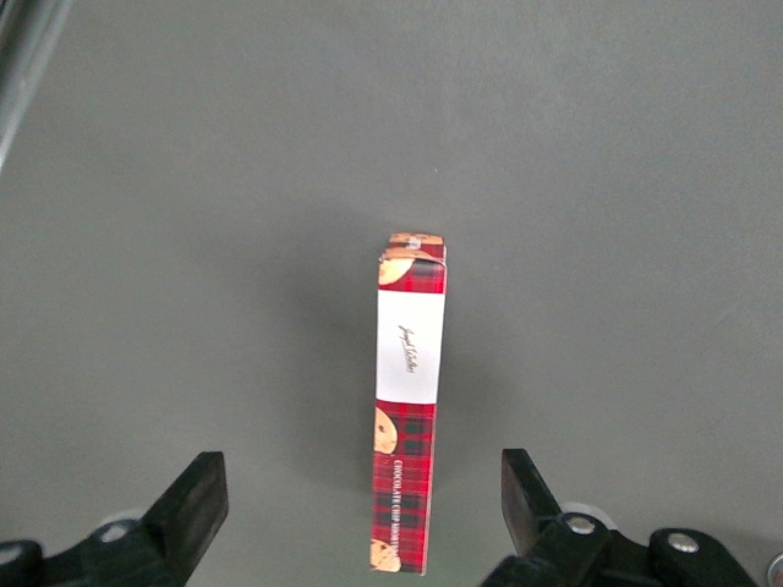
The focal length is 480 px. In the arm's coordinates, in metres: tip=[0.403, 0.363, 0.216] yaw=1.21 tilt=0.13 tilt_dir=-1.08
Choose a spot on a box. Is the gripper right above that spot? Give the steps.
Box: pixel (410, 428)
Going straight down, the gripper lands at: (393, 327)
Error right in the image ≈ 0.011 m
Error up in the image ≈ -0.072 m
Image right, in the arm's axes = (cos(yaw), sin(yaw)) = (cos(1.21), sin(1.21)) = (0.353, 0.936)
Image up, in the arm's axes = (-sin(yaw), cos(yaw)) = (-0.936, 0.353)
Move = error right * image right + error up * image up = 0.011 * (0.353, 0.936) + (-0.072) * (-0.936, 0.353) = (0.071, -0.015) m
Target = tip + move = (0.403, 0.363) + (0.071, -0.015) = (0.474, 0.348) m
Distance to move = sqrt(0.071^2 + (-0.015)^2) = 0.073 m
Lined up (within 0.02 m)? 0.073 >= 0.02, so no
